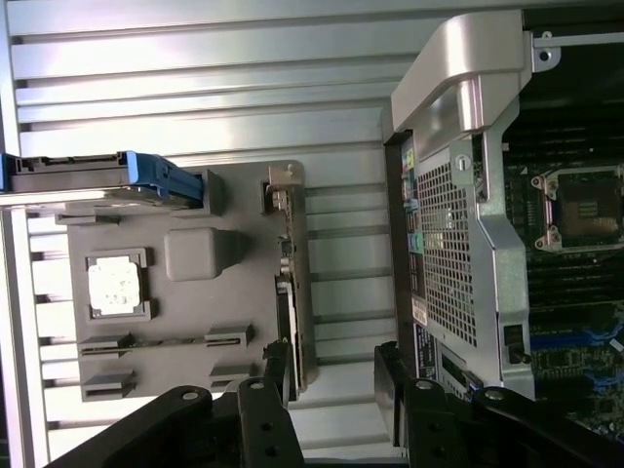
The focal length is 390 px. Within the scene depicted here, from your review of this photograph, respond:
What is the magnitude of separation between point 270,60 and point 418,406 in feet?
1.097

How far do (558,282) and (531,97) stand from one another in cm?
16.3

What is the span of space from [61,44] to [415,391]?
42.1 cm

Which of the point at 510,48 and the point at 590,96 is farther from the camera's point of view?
the point at 590,96

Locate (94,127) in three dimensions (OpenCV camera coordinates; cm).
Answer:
(-20.1, -10.4, 35.3)

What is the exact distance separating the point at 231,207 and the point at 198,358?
0.464ft

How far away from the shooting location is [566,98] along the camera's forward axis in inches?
12.31

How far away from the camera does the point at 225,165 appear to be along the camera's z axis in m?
0.347

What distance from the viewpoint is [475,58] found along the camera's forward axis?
0.189 meters

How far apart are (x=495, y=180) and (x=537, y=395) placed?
24.7cm

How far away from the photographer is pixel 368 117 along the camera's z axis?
35.4 centimetres

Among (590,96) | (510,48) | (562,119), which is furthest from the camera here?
(562,119)

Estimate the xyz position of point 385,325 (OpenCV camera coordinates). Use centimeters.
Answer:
(7.0, 8.1, 35.9)

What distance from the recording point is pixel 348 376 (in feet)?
1.184

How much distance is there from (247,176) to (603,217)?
0.322 m

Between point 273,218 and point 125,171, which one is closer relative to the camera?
point 125,171

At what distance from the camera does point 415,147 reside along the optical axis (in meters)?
0.298

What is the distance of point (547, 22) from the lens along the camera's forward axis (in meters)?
0.188

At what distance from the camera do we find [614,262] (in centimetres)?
34.1

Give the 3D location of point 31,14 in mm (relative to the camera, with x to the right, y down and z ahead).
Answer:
(-257, -207, 351)

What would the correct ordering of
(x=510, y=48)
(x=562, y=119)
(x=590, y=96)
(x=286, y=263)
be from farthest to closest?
(x=562, y=119)
(x=590, y=96)
(x=286, y=263)
(x=510, y=48)

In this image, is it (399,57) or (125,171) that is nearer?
(125,171)

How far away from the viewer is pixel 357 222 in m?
0.357
